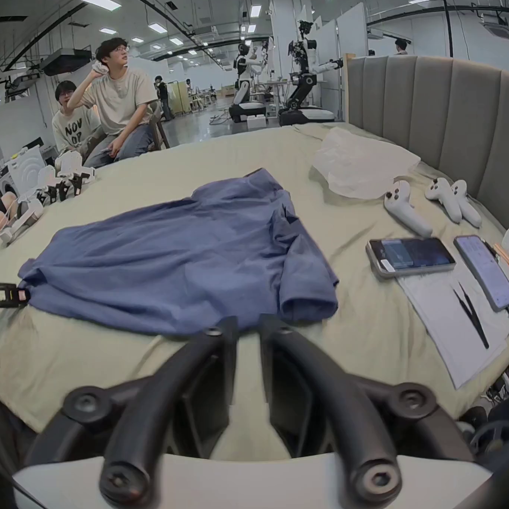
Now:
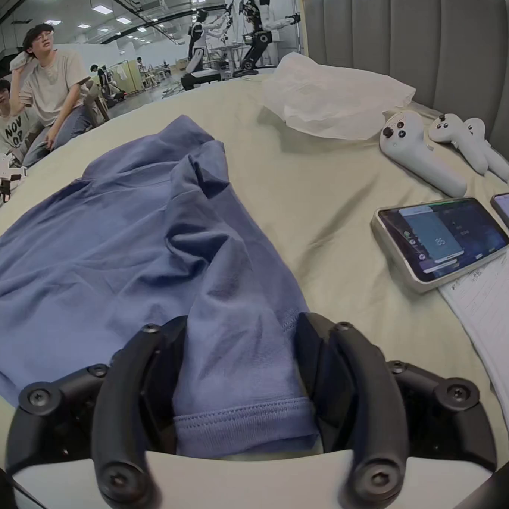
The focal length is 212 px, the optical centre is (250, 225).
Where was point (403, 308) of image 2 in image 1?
[375, 285]
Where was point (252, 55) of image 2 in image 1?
[297, 95]
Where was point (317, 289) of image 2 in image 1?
[336, 269]
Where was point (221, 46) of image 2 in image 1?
[267, 81]
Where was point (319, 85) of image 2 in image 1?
[351, 160]
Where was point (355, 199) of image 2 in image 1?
[360, 234]
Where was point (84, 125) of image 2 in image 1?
[147, 142]
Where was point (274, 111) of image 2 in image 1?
[321, 172]
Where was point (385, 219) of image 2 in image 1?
[372, 244]
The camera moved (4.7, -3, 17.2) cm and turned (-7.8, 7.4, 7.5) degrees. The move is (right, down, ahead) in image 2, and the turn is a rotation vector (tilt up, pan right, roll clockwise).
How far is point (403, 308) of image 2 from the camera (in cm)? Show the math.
Match in image 1: (375, 285)
Lens distortion: too large to triangulate
Estimated depth ≈ 10.1 cm
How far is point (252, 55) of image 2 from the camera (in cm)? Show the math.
Match in image 1: (297, 95)
Lens distortion: too large to triangulate
Estimated depth ≈ 190.1 cm
